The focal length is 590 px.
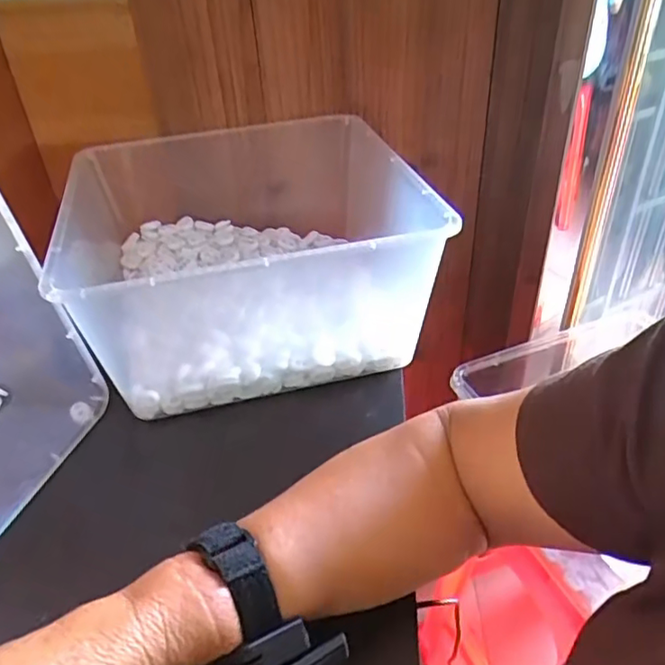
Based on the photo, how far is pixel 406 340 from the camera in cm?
51.6

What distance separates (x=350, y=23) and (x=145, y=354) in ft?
1.214

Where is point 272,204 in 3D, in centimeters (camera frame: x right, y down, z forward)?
(-7.0, -14.9, 68.2)

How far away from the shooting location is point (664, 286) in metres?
0.886

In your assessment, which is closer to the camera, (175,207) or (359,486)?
(359,486)

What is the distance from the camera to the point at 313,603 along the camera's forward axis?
29.9 centimetres

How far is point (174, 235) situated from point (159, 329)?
15.5 cm

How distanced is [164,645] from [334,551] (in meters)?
0.091

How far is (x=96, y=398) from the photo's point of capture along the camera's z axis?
0.492 m

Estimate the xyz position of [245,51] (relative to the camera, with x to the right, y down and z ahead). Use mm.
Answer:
(-86, -276, 577)

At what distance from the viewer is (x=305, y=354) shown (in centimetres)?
49.2

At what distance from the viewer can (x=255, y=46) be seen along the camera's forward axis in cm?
57.4

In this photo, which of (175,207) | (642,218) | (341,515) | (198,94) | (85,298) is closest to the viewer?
(341,515)

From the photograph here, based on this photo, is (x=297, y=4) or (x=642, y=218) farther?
(x=642, y=218)

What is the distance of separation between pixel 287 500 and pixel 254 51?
450 mm

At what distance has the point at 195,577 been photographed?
0.278m

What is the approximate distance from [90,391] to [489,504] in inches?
13.26

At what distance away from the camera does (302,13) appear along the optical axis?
55.9 centimetres

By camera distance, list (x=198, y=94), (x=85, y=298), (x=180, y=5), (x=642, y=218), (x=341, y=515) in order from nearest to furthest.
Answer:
(x=341, y=515) → (x=85, y=298) → (x=180, y=5) → (x=198, y=94) → (x=642, y=218)

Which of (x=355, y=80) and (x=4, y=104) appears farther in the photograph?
(x=4, y=104)

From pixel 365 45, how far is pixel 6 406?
49.2cm

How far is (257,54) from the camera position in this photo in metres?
0.578

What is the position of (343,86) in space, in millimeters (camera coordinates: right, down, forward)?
(12, -273, 651)
